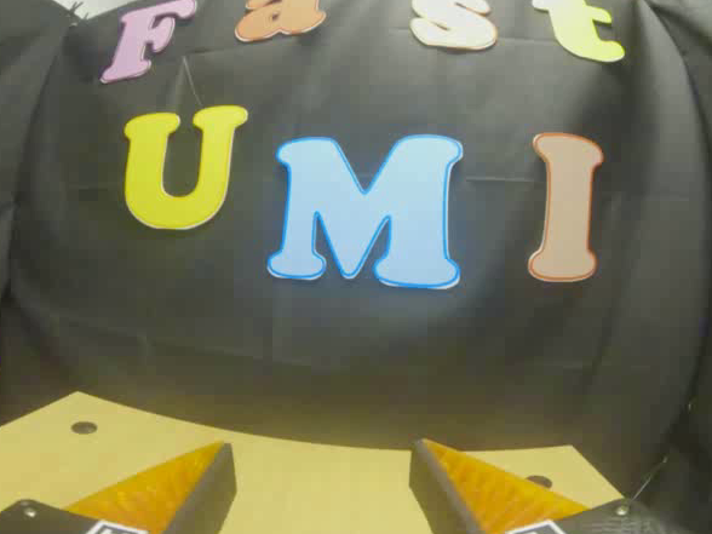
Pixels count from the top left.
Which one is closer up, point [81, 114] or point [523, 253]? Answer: Point [523, 253].
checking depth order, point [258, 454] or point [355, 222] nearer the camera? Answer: Point [258, 454].
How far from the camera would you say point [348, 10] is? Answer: 73.5 cm.
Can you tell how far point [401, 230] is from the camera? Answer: 69.9 cm.
